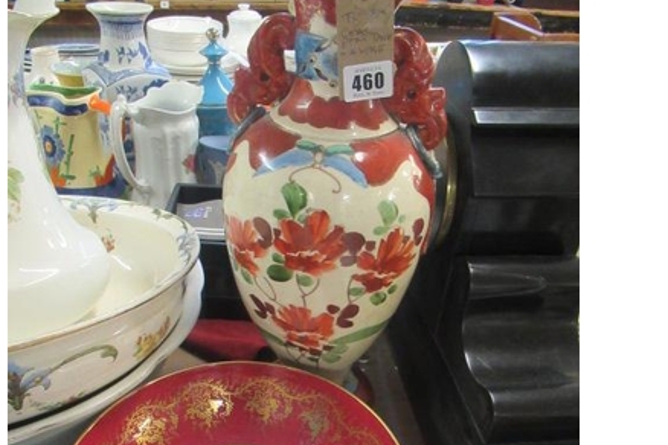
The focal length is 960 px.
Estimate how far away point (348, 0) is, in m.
0.79
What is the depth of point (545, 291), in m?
0.92
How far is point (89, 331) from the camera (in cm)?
80.9
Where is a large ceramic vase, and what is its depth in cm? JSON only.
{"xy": [333, 156], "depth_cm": 82.3}
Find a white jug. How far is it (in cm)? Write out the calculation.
Pixel: (157, 139)
Endpoints: (147, 203), (170, 81)
Span in the image = √((170 − 147)² + (203 − 81)²) = 124 px
True span ≈ 15.3 cm
Depth = focal length × true span / span in the image = 960 × 15.3 / 124 = 118.5 cm
